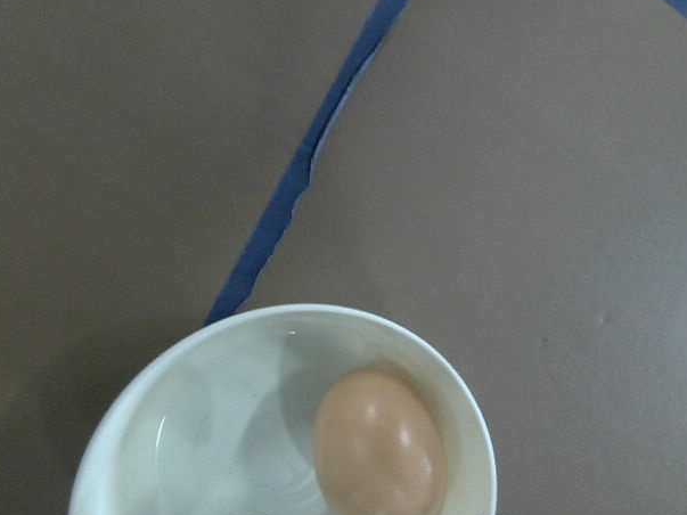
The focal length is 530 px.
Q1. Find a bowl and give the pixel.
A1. (202, 368)

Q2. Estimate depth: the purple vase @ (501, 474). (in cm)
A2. No purple vase in this image.

